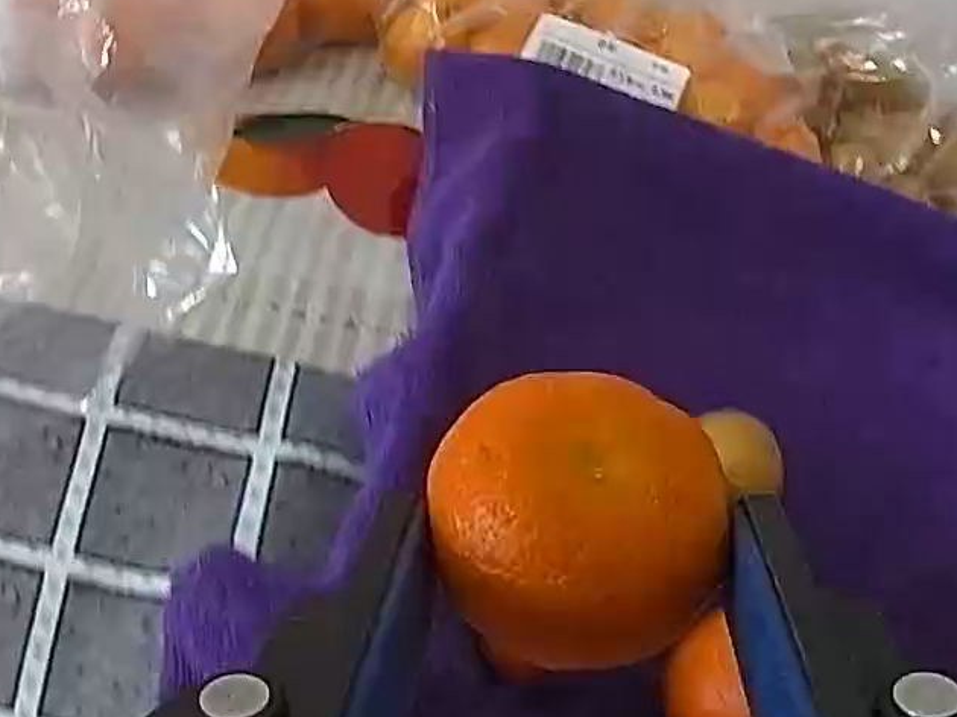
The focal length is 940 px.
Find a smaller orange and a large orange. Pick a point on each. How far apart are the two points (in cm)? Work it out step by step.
Smaller orange: pixel (711, 690), depth ≈ 17.1 cm
Large orange: pixel (579, 541), depth ≈ 10.5 cm
Offset in the image plane ≈ 5.7 cm
Depth offset = 17.1 − 10.5 = 6.6 cm
Straight-line distance = √(offset in the image plane² + depth offset²) = √(5.7² + 6.6²) = 8.7 cm
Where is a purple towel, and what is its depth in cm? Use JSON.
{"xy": [898, 321], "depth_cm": 30.2}
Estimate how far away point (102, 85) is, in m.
0.229
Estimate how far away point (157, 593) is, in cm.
18.2
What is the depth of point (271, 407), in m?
0.220
